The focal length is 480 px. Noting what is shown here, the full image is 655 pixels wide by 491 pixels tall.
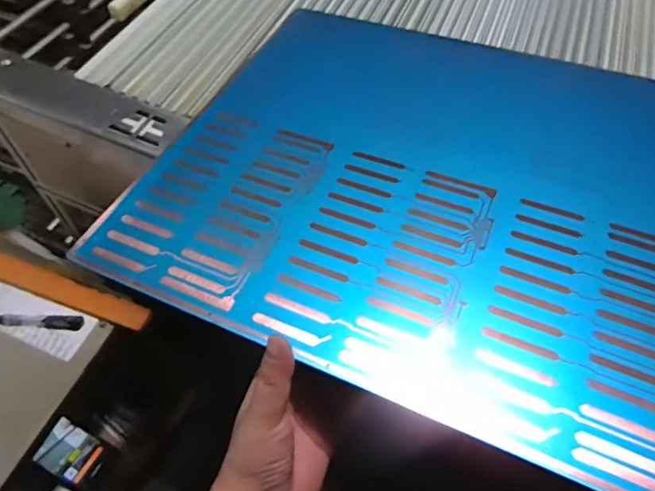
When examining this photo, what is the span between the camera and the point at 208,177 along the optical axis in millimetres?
448

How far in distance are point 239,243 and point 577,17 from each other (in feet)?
1.95

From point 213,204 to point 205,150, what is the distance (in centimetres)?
7.1

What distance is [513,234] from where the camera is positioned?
0.39 metres

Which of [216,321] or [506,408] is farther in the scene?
[216,321]

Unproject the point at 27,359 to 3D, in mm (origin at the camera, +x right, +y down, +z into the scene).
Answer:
(-368, 139, 603)

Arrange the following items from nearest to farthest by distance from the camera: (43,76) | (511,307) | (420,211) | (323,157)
(511,307)
(420,211)
(323,157)
(43,76)

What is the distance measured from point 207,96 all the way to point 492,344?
15.02 inches

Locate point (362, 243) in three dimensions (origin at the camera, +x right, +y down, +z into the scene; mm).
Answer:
(28, -2, 396)

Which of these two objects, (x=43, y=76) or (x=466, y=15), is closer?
(x=43, y=76)

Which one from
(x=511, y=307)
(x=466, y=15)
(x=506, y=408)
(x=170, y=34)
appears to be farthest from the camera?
(x=466, y=15)

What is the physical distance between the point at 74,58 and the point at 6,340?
1.420 feet

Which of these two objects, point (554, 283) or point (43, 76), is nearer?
point (554, 283)

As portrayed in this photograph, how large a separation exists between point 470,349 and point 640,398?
110 mm

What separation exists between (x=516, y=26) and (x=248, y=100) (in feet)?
1.29

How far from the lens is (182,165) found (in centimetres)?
45.8

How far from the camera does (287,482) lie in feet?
1.09

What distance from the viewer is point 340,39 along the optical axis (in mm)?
557

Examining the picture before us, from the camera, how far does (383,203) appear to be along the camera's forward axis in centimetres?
42.1

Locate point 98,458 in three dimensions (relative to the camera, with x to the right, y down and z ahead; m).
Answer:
(-0.335, 0.310, 0.723)

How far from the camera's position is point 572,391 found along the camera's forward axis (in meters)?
0.32

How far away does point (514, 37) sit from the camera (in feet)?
2.07

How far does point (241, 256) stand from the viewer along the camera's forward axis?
39.6 centimetres
